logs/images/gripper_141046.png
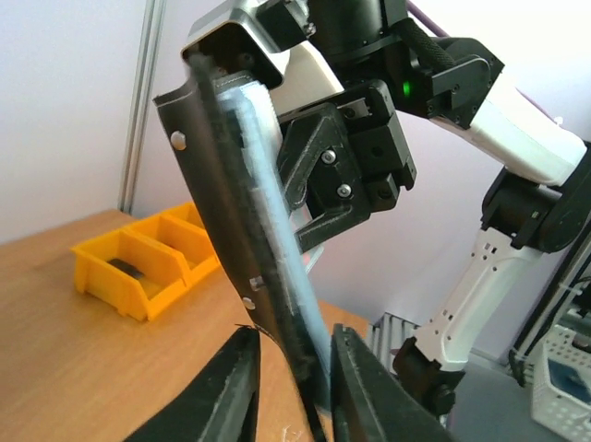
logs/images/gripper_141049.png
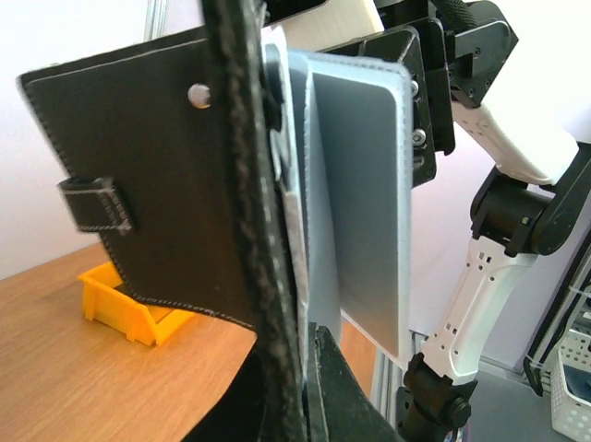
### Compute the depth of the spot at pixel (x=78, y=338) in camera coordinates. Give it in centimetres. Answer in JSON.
{"result_cm": 58.0}

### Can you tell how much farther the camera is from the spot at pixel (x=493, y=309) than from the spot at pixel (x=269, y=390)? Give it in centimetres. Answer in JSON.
{"result_cm": 38.3}

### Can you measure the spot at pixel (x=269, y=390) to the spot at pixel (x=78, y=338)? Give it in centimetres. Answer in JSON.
{"result_cm": 64.4}

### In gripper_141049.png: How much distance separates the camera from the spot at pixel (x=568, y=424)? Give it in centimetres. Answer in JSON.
{"result_cm": 61.8}

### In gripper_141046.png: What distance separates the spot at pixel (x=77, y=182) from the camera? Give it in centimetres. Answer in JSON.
{"result_cm": 79.4}

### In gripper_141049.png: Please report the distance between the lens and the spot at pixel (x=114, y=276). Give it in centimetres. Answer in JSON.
{"result_cm": 68.0}

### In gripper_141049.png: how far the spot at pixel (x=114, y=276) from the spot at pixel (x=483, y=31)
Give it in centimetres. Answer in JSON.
{"result_cm": 68.4}

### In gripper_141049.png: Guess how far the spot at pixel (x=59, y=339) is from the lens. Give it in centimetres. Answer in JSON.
{"result_cm": 56.9}

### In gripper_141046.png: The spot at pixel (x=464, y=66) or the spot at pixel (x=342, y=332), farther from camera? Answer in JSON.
{"result": "spot at pixel (x=464, y=66)"}

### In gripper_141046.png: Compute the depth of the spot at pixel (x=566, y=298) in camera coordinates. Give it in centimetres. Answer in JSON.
{"result_cm": 70.9}

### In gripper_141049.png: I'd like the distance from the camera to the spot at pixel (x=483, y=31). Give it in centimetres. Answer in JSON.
{"result_cm": 23.4}

